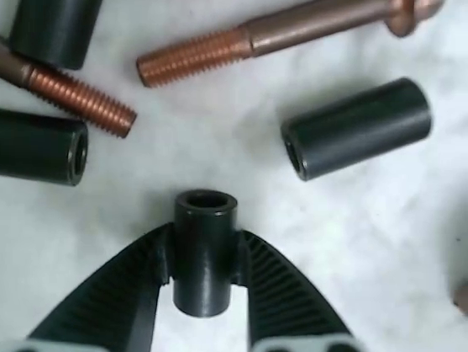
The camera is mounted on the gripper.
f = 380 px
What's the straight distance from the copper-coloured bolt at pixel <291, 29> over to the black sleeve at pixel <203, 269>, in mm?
78 mm.

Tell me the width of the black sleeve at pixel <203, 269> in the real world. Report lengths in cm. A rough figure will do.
2 cm.

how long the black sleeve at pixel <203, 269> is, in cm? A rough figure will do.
4 cm.

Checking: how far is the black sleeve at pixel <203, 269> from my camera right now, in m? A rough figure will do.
0.12 m.

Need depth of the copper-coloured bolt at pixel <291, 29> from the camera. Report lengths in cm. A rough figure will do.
11 cm.

